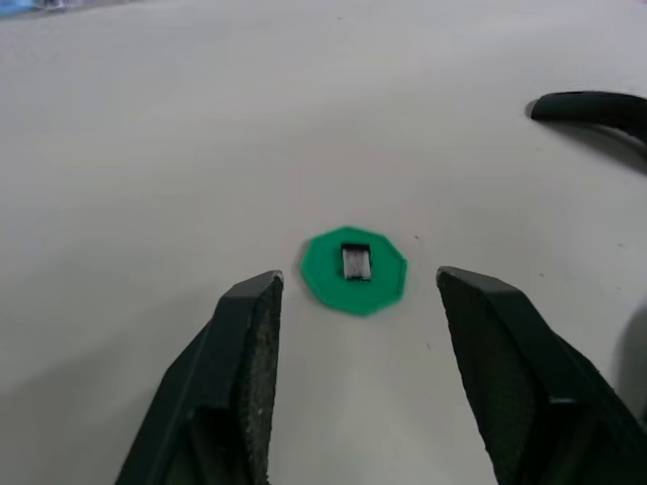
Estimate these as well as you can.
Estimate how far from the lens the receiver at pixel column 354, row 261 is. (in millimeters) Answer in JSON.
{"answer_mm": 188}

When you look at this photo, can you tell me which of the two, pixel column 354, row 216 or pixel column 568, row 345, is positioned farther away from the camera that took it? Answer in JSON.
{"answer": "pixel column 354, row 216"}

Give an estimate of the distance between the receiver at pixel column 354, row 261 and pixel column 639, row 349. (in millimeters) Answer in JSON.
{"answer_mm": 133}

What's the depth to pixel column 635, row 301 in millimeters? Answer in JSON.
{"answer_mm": 194}

